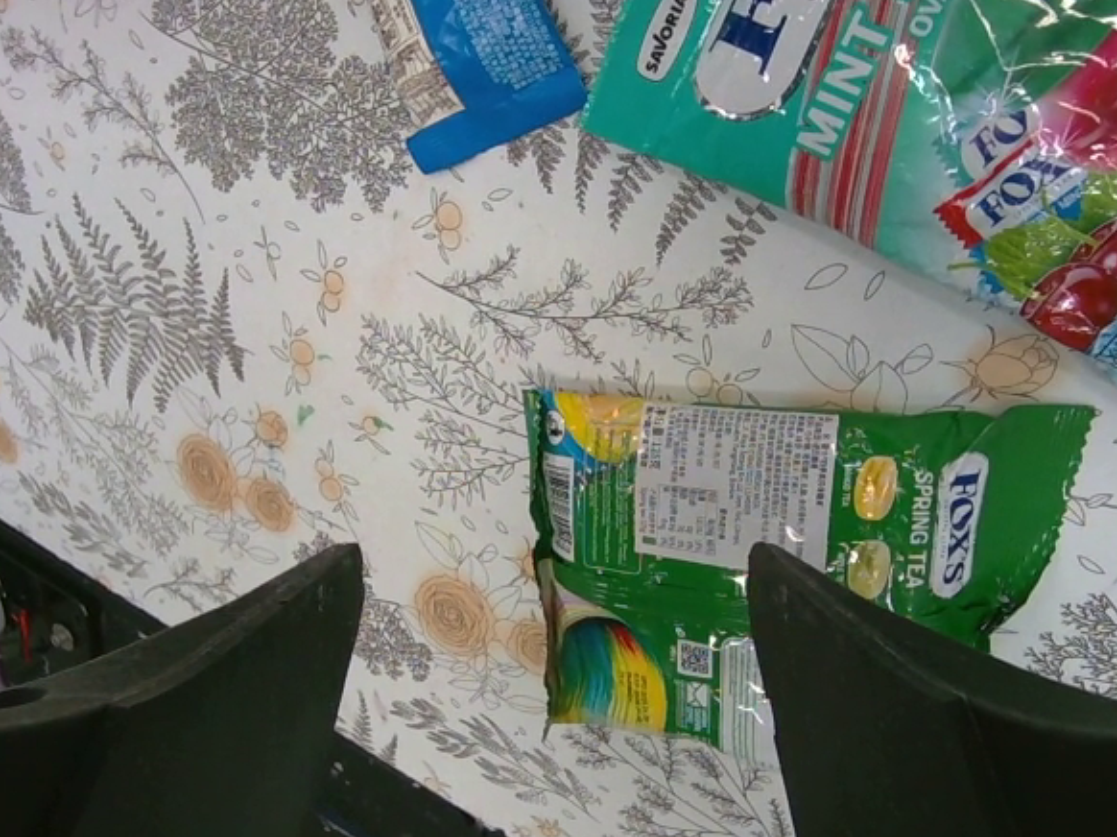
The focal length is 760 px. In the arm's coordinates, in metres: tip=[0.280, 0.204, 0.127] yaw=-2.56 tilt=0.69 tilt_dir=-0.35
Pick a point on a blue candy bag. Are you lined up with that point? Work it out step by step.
Blue candy bag: pixel (484, 70)
Spot straight below the gripper: (697, 432)
Gap right in the picture ≈ -0.071 m
Gap up in the picture ≈ 0.104 m
Picture right, in the arm's axes = (cos(yaw), sin(yaw)) = (cos(-2.56), sin(-2.56)) = (-0.836, -0.549)
Picture up, in the arm's axes = (-sin(yaw), cos(yaw)) = (0.549, -0.836)
Move = gap right × picture right + gap up × picture up = -0.071 × (-0.836, -0.549) + 0.104 × (0.549, -0.836) = (0.116, -0.048) m
New position = tip + move = (0.280, 0.204) + (0.116, -0.048) = (0.396, 0.156) m
Length of the move = √(0.116² + (-0.048)²) = 0.126 m
Lined up (within 0.02 m)? 0.126 ≥ 0.02, so no
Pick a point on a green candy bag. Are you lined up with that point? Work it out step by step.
Green candy bag: pixel (931, 511)
Spot straight below the gripper: (697, 432)
Gap right in the picture ≈ 0.068 m
Gap up in the picture ≈ -0.013 m
Picture right, in the arm's axes = (cos(yaw), sin(yaw)) = (cos(-2.56), sin(-2.56)) = (-0.836, -0.549)
Picture up, in the arm's axes = (-sin(yaw), cos(yaw)) = (0.549, -0.836)
Move = gap right × picture right + gap up × picture up = 0.068 × (-0.836, -0.549) + (-0.013) × (0.549, -0.836) = (-0.064, -0.026) m
New position = tip + move = (0.280, 0.204) + (-0.064, -0.026) = (0.216, 0.178) m
Length of the move = √((-0.064)² + (-0.026)²) = 0.069 m
Lined up (within 0.02 m)? 0.069 ≥ 0.02, so no
